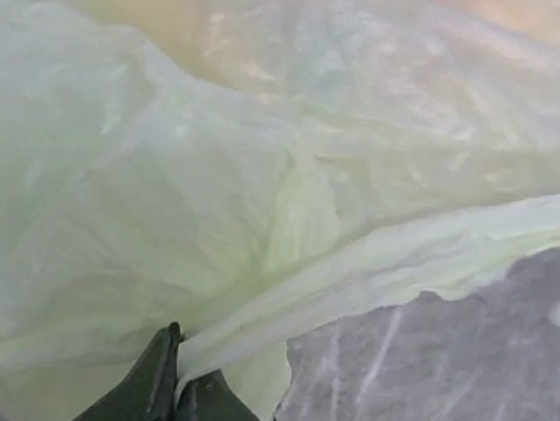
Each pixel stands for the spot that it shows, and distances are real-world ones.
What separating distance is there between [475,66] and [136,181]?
0.380 feet

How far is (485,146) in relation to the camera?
210 millimetres

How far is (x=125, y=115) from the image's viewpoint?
19.3 cm

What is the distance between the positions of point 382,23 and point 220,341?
0.126 meters

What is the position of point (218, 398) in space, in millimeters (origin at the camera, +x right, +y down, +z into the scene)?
(-10, 30, 99)

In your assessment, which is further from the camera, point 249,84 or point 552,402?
point 552,402

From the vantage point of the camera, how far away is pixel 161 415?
0.091 m

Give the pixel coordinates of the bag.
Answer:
[230,325]

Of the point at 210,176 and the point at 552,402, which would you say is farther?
the point at 552,402

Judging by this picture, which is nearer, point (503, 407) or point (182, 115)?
point (182, 115)

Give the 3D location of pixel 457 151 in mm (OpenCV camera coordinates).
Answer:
(54, -18, 207)

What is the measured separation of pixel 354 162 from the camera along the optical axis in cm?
19.6

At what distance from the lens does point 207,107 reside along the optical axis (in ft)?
0.616

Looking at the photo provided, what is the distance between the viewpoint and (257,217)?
17.4cm

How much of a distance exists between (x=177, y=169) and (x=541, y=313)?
352mm

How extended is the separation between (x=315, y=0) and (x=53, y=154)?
0.314 feet

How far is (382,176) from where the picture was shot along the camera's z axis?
19.7 cm

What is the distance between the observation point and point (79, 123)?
0.644 ft
